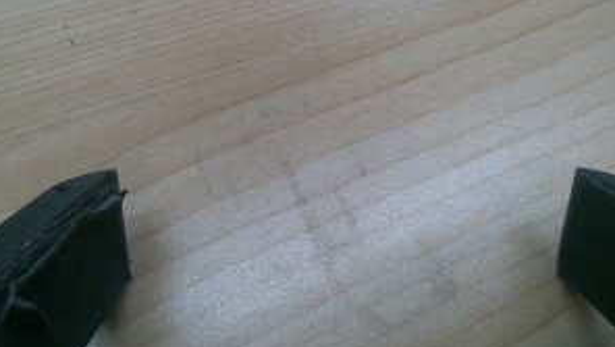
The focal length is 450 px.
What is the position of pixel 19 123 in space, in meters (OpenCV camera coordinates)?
(-0.073, -0.013, 0.112)

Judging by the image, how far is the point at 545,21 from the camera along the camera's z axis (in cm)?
12.9

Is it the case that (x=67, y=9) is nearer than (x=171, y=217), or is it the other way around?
(x=171, y=217)

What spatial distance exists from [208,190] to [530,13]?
4.09 inches

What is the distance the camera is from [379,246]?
101 mm

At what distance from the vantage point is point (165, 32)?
0.125 metres

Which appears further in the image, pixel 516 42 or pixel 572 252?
pixel 516 42

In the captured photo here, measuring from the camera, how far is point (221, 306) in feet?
0.310

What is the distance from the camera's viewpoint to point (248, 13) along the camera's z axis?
0.128m

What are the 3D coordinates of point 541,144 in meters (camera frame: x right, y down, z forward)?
(0.058, -0.007, 0.112)

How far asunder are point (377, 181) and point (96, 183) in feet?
0.200

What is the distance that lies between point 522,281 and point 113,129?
4.00 inches

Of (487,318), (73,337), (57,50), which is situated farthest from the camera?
(57,50)

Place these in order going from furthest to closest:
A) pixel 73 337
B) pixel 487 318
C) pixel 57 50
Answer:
pixel 57 50, pixel 487 318, pixel 73 337

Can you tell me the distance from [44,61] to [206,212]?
6.5 cm

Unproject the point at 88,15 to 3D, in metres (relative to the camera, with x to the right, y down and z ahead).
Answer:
(-0.064, -0.046, 0.127)

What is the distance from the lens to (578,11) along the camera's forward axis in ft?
0.428

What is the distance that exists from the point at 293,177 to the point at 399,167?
0.026 meters

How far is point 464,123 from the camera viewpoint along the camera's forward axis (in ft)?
0.375

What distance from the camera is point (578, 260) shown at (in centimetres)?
8.4

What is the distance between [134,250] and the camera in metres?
0.099

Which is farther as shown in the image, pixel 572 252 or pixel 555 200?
pixel 555 200
